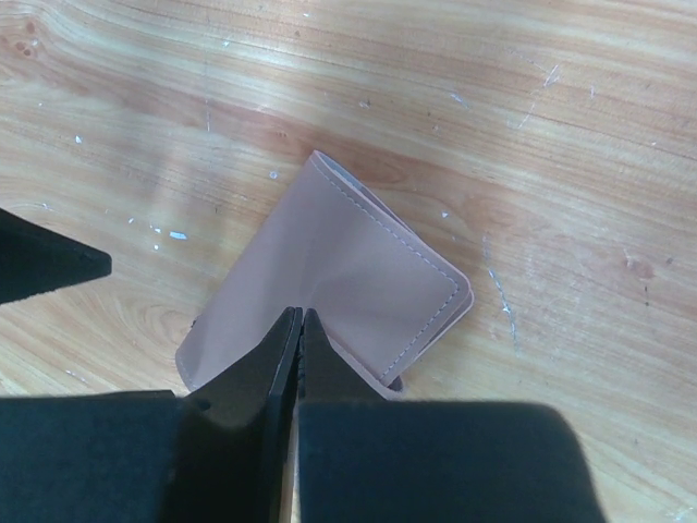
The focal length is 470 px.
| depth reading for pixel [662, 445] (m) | 0.162 |
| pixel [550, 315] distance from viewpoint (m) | 0.166 |
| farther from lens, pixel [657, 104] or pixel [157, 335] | pixel [157, 335] |
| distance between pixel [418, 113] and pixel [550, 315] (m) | 0.084 |
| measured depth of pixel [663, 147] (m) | 0.150 |
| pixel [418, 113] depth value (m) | 0.169 |
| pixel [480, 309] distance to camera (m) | 0.172 |
